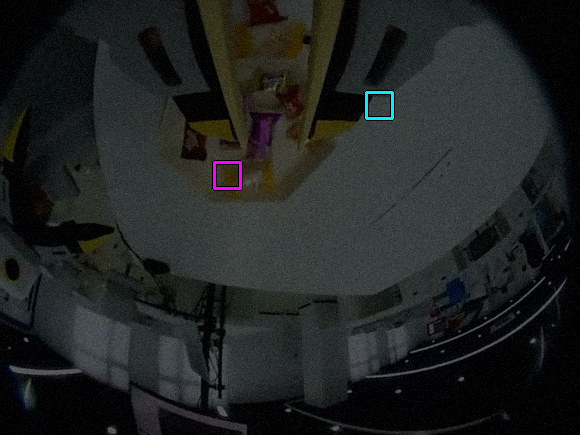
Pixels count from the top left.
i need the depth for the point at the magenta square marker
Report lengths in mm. 258 millimetres
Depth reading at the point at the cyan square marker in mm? 193 millimetres
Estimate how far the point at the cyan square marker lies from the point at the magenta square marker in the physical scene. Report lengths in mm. 233 millimetres
